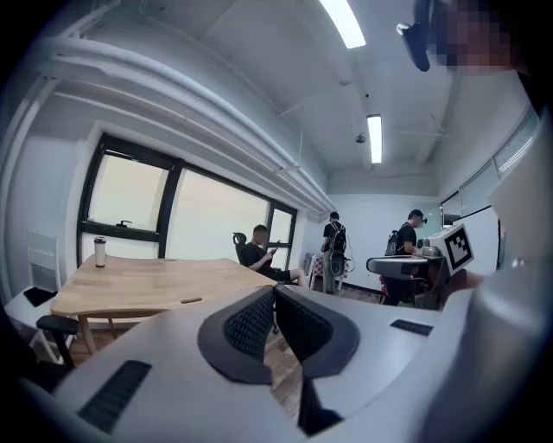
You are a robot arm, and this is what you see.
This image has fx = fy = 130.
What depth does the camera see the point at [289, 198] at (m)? The point at [289, 198] lies at roughly 2.43 metres from the camera.
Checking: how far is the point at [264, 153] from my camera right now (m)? From where the picture was taken, the point at [264, 153] is about 1.35 metres away.
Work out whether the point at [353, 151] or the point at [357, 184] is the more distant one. Of the point at [353, 151] and the point at [357, 184], the one with the larger depth is the point at [357, 184].
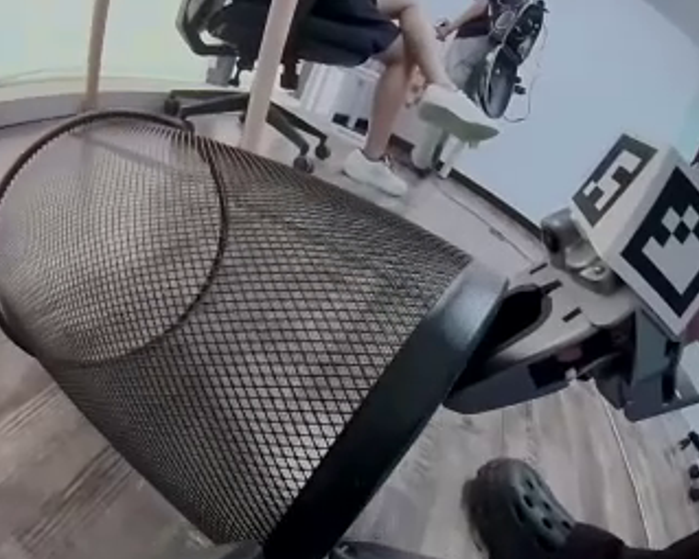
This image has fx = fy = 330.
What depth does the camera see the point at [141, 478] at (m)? The point at [141, 478] lies at roughly 0.20 metres from the camera.
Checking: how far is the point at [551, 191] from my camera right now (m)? From where the picture was taken, the point at [551, 191] is about 3.09 metres away.
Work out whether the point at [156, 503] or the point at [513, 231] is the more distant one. Of the point at [156, 503] and the point at [513, 231], the one with the larger depth is the point at [513, 231].
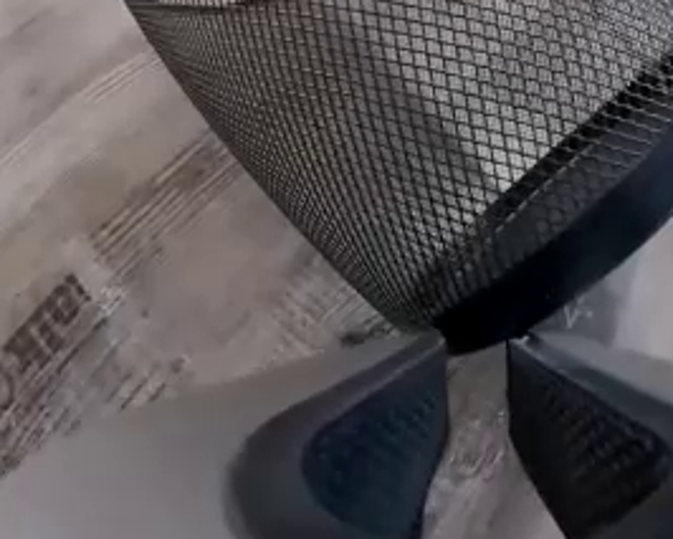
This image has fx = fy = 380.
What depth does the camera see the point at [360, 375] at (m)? The point at [360, 375] lies at roughly 0.10 metres from the camera.
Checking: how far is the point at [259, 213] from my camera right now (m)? From where the picture was taken, the point at [259, 213] is about 0.24 metres away.
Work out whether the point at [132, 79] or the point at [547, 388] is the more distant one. Of the point at [132, 79] and the point at [547, 388], the one with the larger depth is the point at [132, 79].
